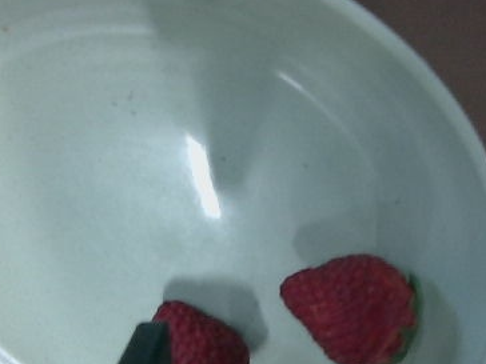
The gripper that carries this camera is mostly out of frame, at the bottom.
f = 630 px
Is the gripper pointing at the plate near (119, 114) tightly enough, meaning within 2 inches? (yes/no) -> no
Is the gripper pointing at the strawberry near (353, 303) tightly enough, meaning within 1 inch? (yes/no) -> yes
